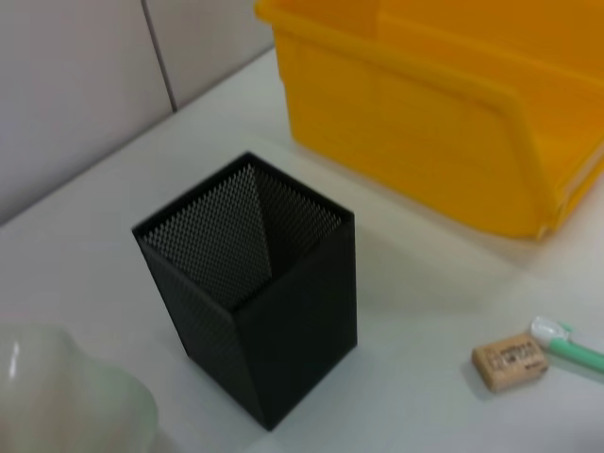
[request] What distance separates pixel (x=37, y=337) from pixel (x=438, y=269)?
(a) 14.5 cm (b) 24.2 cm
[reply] b
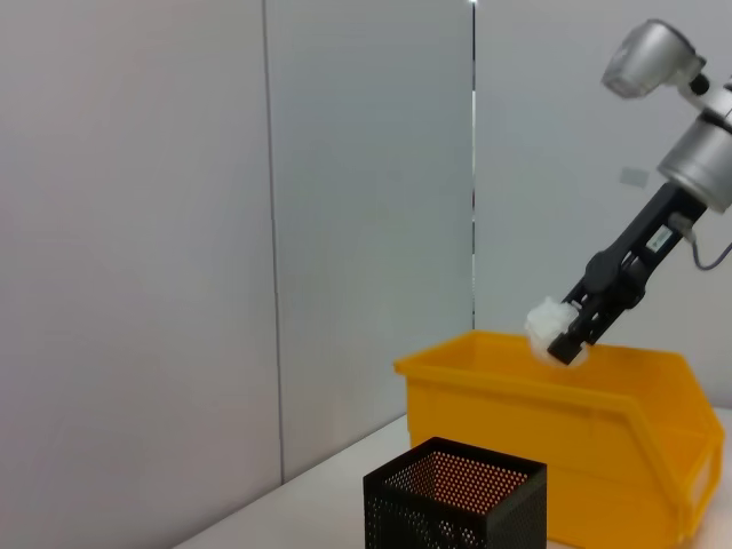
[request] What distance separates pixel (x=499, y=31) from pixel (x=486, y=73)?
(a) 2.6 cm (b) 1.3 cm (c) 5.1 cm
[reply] c
